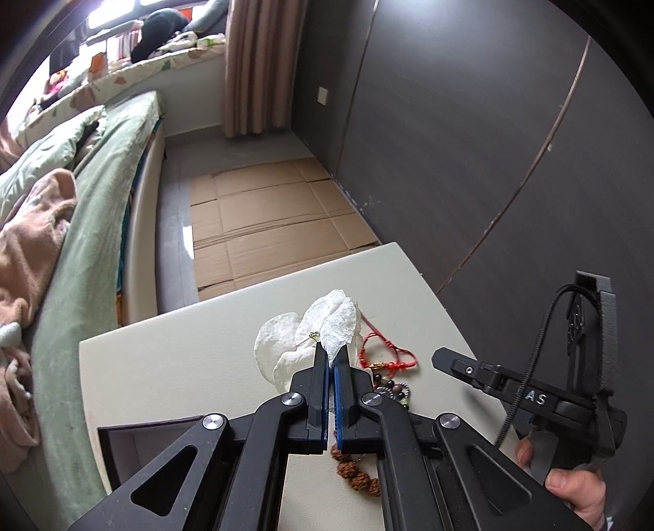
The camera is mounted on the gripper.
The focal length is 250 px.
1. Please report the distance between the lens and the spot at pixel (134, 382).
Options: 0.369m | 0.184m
0.184m
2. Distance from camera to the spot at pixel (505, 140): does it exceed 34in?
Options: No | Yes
No
